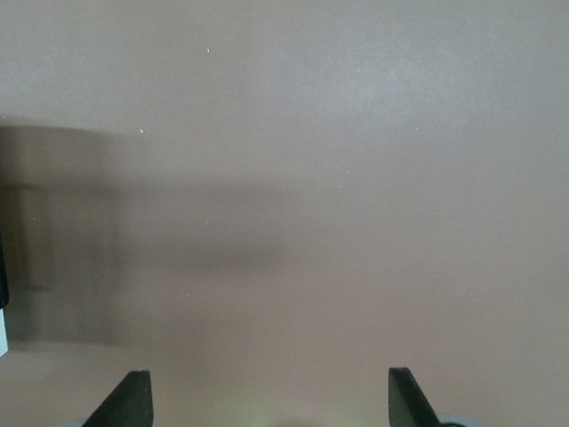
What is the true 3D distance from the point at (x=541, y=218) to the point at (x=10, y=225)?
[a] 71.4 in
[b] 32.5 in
[b]
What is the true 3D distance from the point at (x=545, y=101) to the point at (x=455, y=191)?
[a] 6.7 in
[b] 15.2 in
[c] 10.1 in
[a]
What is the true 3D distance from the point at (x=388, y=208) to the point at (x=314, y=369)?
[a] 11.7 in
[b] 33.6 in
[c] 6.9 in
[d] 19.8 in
[a]
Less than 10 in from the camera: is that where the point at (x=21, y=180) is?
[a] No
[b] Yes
[a]
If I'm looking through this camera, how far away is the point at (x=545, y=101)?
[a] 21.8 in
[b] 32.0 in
[a]
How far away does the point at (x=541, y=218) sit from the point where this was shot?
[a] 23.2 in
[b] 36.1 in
[a]
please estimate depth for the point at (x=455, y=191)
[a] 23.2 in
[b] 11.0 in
[a]
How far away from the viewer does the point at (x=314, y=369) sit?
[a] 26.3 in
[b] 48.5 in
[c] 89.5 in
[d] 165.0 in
[a]
